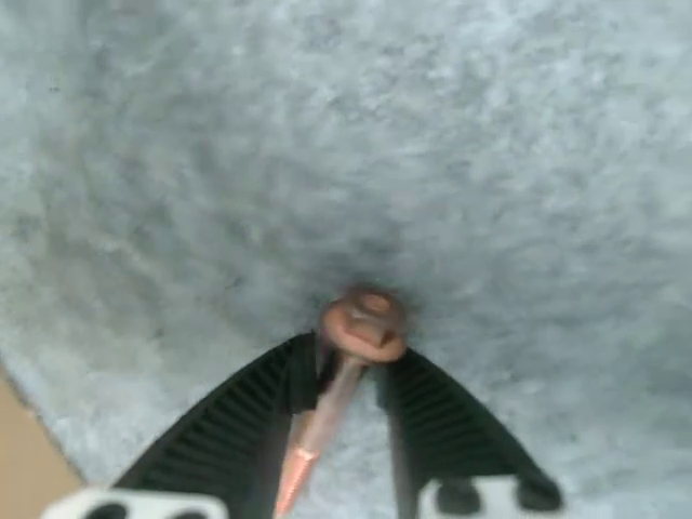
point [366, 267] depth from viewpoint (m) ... 0.116
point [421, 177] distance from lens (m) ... 0.107
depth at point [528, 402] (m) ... 0.123
